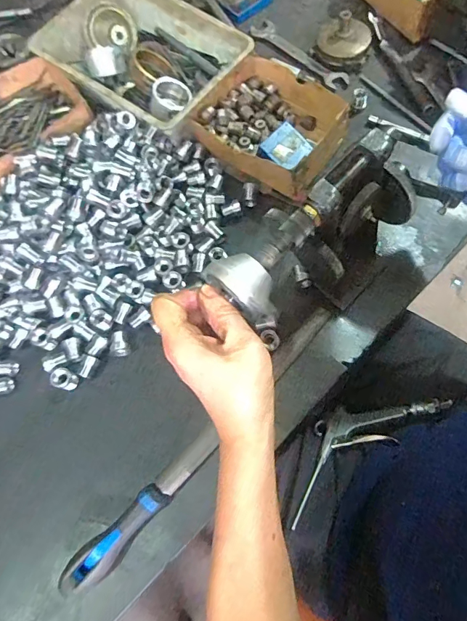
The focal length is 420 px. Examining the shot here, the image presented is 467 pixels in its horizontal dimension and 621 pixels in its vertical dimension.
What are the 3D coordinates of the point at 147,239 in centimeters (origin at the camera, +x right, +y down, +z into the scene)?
(-9.5, -8.1, 52.3)

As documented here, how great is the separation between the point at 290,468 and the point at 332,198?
0.361 m

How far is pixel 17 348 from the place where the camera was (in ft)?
1.651

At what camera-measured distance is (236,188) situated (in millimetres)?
540

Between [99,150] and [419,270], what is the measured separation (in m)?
0.414

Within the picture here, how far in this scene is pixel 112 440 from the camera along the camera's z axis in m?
0.460

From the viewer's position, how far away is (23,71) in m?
0.618

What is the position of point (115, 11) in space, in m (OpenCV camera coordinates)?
(-0.148, -0.398, 0.612)

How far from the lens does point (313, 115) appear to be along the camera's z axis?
0.559 metres

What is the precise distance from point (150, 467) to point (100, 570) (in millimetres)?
97

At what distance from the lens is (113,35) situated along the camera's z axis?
653 mm

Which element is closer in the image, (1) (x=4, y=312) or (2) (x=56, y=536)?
(2) (x=56, y=536)

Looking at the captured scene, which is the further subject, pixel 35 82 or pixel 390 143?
pixel 35 82

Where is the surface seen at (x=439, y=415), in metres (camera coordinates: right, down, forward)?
(0.261, 0.132, 0.490)

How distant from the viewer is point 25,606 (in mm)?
416

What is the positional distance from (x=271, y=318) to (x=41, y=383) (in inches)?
10.17

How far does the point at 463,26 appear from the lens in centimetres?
50.1

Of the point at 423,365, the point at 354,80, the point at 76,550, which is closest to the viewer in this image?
the point at 76,550

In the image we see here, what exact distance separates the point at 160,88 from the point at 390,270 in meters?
0.367

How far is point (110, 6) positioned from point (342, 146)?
0.363m

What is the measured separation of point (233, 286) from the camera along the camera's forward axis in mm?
298

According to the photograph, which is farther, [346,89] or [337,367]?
[346,89]

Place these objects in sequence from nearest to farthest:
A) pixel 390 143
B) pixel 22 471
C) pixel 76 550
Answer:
1. pixel 390 143
2. pixel 76 550
3. pixel 22 471
